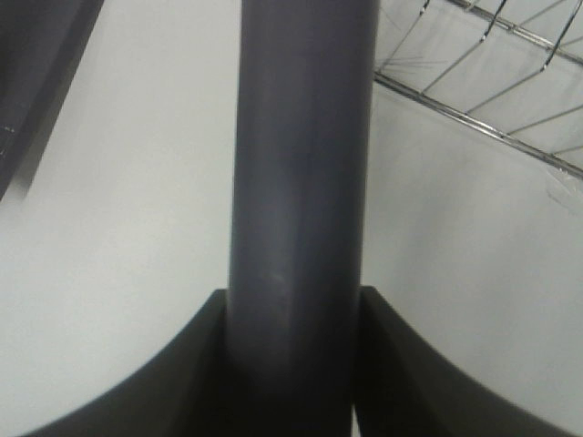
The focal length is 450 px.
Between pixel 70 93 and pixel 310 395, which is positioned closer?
pixel 310 395

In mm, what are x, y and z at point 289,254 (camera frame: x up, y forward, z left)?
(-10, 91, 0)

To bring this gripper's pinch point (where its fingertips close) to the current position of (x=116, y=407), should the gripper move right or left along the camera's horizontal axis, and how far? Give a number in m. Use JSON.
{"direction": "left", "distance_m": 0.026}

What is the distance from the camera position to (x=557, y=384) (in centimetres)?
36.3

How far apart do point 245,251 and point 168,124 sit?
0.28 meters

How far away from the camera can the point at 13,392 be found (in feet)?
1.15

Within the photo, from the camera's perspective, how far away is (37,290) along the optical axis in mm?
348

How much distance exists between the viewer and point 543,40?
359mm

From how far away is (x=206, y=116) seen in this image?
0.35 metres

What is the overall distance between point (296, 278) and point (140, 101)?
0.29m

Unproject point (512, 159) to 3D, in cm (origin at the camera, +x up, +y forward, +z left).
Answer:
(3.4, 35.9, -17.3)

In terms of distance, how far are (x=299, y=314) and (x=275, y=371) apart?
1.2cm

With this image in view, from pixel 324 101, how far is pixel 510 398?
363mm

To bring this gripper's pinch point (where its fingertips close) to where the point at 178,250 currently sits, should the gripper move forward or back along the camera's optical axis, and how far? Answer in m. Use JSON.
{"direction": "forward", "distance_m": 0.229}

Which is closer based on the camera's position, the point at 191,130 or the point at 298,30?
the point at 298,30

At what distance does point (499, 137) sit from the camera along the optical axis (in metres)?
0.36

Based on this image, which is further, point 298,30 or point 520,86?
point 520,86

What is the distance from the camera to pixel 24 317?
348 mm

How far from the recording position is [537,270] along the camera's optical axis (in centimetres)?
36.1

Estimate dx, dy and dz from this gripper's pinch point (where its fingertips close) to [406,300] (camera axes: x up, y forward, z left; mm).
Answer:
(-45, 237, -90)

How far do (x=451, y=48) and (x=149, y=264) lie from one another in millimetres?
286

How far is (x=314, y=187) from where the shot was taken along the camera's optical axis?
0.298 feet

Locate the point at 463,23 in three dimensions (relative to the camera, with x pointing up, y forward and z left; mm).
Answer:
(140, 357, -133)

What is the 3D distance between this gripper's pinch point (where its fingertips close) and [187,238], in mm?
243

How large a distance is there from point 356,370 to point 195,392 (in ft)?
0.15
